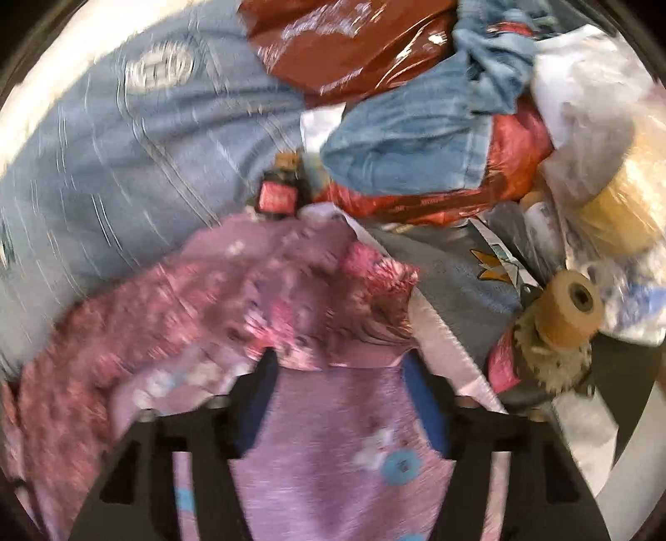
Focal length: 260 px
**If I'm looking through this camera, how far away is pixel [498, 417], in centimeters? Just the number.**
6.1

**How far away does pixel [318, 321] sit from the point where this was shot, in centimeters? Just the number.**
13.7

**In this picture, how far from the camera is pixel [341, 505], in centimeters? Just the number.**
10.2

